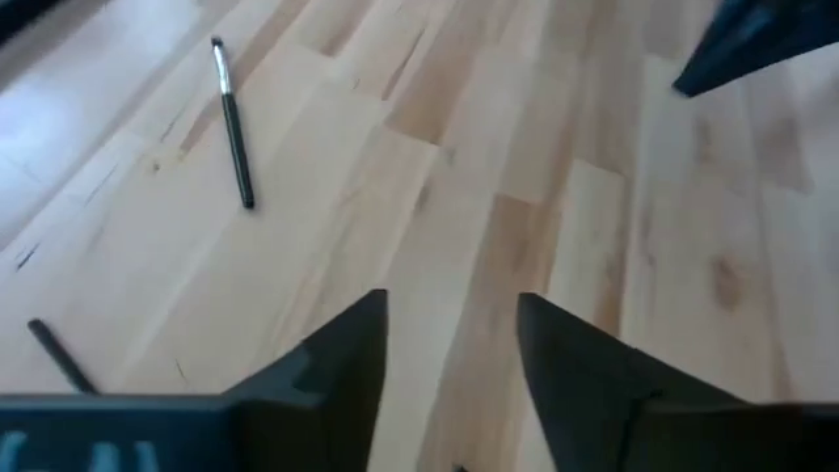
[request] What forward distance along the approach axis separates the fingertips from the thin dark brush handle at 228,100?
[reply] approximately 18.3cm
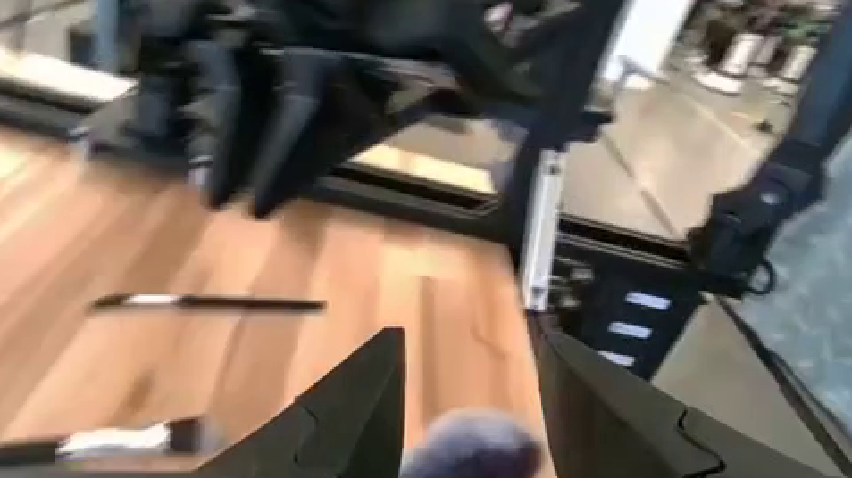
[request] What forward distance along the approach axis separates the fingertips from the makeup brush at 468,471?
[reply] approximately 5.7cm
